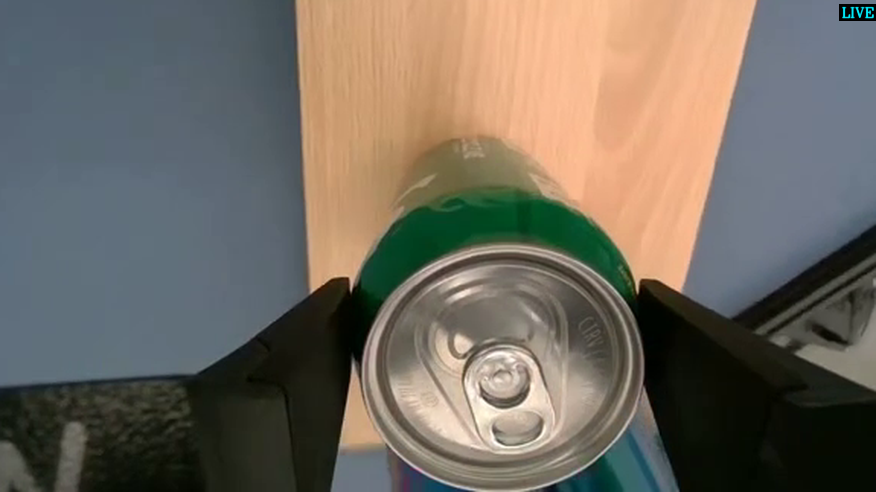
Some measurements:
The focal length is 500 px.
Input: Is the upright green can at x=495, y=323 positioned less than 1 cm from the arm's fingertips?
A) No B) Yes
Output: A)
